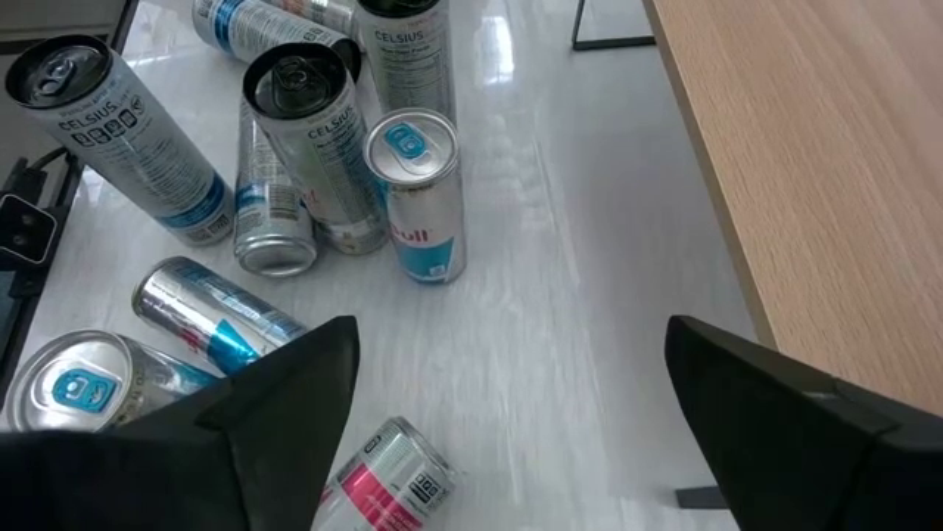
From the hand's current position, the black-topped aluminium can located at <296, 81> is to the left.
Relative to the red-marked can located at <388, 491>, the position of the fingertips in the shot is higher.
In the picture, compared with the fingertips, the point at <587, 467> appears lower.
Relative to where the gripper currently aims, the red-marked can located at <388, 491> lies 2 inches left and 6 inches down.
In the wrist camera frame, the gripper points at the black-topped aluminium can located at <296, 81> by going up.
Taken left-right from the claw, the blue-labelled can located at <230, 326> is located 6 inches left.
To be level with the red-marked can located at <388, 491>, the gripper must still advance 4 inches.
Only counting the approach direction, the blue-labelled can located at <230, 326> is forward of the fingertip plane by 7 inches.
